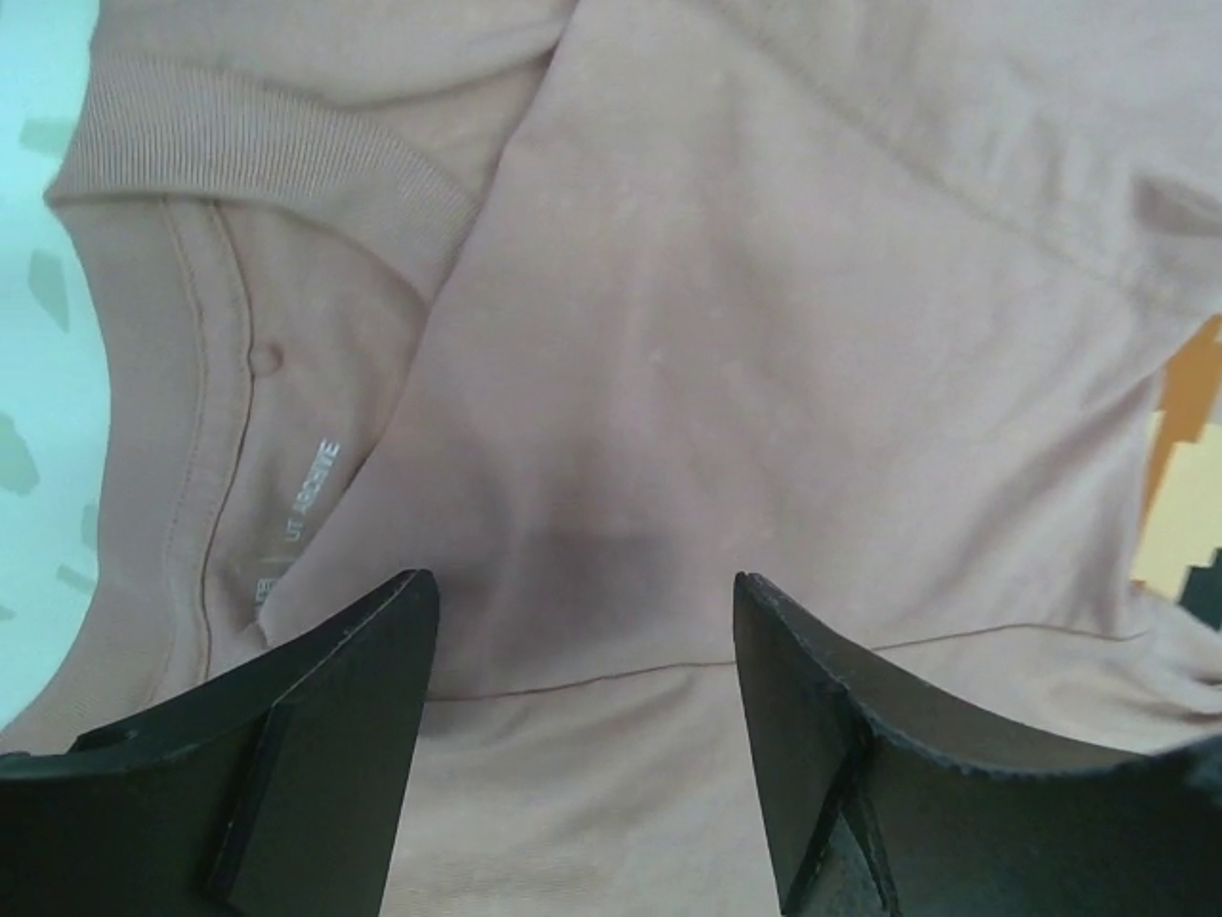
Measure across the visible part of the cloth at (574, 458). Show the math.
True size: about 25.7 cm
Edges: (109, 458), (1144, 458)
Size in the image = 1144 - 109 = 1035 px
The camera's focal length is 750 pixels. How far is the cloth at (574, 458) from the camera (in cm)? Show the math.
Distance = focal length * true size / size in the image = 750 * 25.7 / 1035 = 18.6 cm
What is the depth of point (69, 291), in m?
0.146
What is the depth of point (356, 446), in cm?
16.3
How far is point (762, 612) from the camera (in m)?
0.122
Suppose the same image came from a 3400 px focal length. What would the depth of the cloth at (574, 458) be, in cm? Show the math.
Distance = focal length * true size / size in the image = 3400 * 25.7 / 1035 = 84.4 cm
